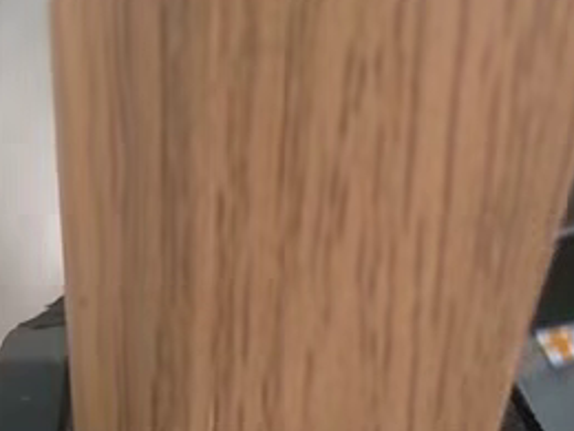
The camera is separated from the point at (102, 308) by 2 inches.
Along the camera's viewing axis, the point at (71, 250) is 2 inches out.
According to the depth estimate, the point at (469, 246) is 2 inches from the camera.
